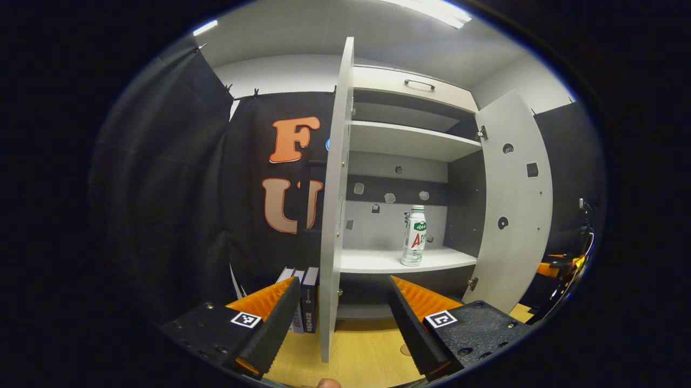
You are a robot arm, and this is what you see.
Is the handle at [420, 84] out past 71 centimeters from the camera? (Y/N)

N

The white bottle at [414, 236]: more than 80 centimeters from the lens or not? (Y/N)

N

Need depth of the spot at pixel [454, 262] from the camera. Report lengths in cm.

About 43.6 centimeters

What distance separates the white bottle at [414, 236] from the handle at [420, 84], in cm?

About 59.5 centimeters

